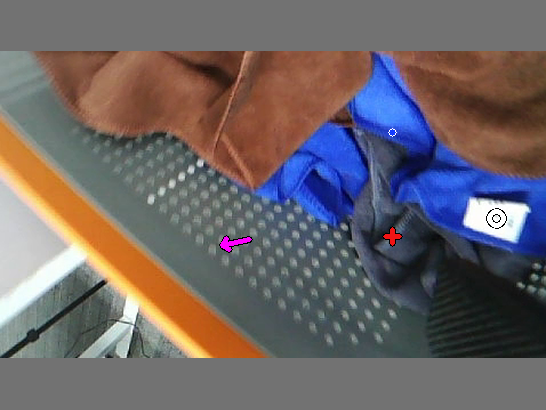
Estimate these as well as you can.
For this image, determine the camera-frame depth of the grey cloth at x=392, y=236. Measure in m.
about 0.348 m
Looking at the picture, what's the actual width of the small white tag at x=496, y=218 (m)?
about 0.019 m
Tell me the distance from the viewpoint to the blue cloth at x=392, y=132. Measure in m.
about 0.325 m
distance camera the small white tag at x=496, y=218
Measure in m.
about 0.293 m
